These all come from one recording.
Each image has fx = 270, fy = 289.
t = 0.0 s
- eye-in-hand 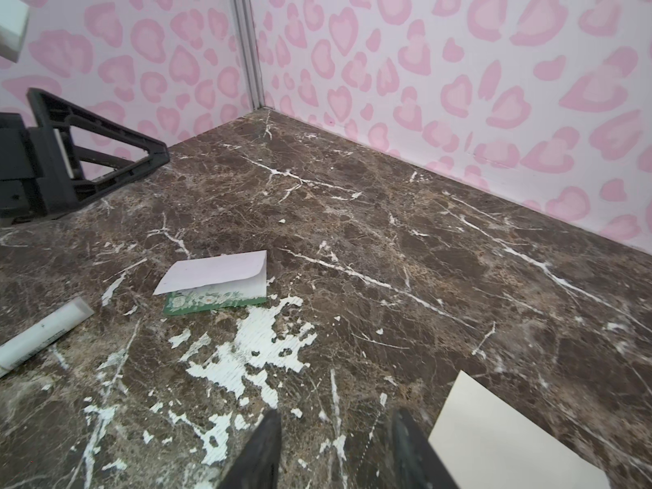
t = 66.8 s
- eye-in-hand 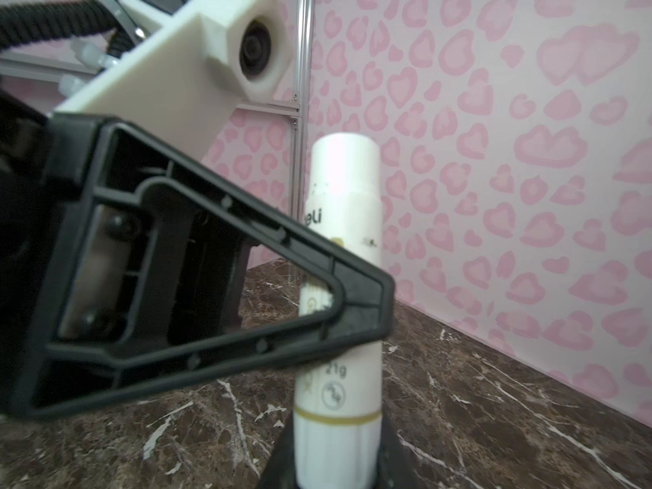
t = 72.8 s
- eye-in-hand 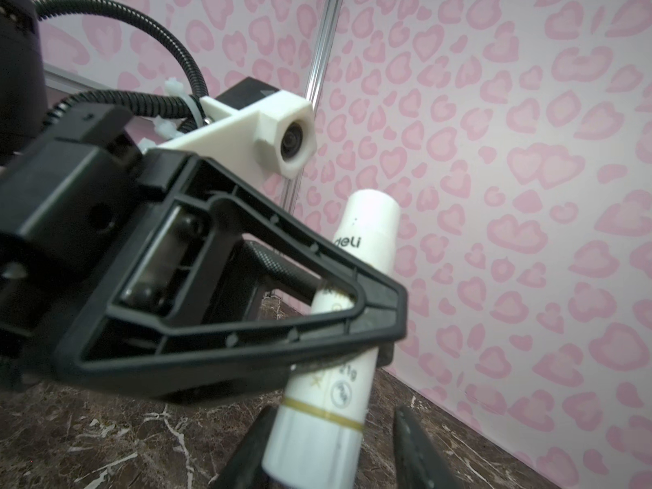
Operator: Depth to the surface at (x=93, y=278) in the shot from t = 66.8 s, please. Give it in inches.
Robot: 2.6 in
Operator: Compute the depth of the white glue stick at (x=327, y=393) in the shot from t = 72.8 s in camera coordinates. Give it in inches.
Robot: 2.9 in
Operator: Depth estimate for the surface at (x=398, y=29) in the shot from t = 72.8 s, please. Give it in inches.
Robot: 27.4 in
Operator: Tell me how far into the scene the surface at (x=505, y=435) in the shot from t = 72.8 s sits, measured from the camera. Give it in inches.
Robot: 20.8 in
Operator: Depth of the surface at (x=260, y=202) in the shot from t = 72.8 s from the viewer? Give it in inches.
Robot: 3.6 in
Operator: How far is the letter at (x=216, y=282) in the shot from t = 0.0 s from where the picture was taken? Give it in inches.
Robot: 13.0 in
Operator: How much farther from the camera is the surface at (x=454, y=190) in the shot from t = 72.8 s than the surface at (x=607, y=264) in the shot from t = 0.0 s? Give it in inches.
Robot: 8.9 in
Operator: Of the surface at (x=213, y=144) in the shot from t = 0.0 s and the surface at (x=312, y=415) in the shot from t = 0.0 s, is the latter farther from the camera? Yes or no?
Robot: no
